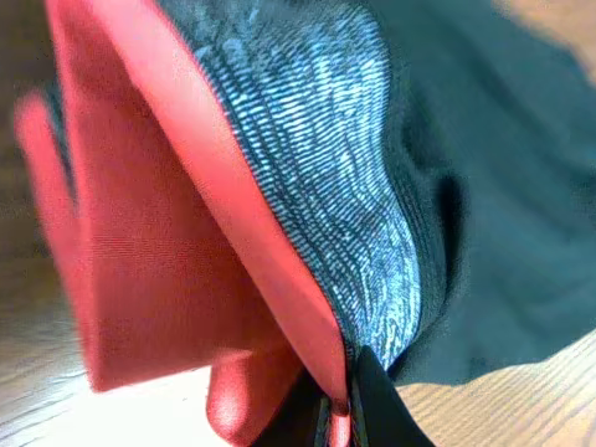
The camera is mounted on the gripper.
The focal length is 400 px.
Operator: The spot at (70, 106) is it farther from camera than the spot at (570, 283)?
Robot: no
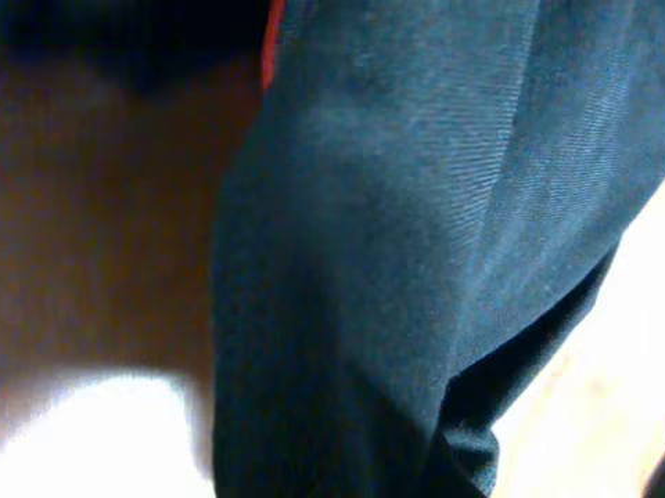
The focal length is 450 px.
Operator: The spot at (175, 231) is it farther from camera than the spot at (270, 392)?
Robot: yes
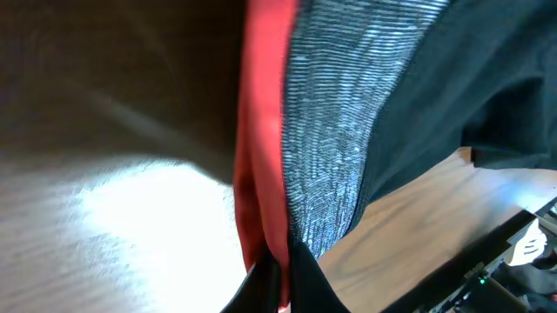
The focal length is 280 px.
Operator: The spot at (425, 143) is it farther from camera than the spot at (92, 235)?
Robot: yes
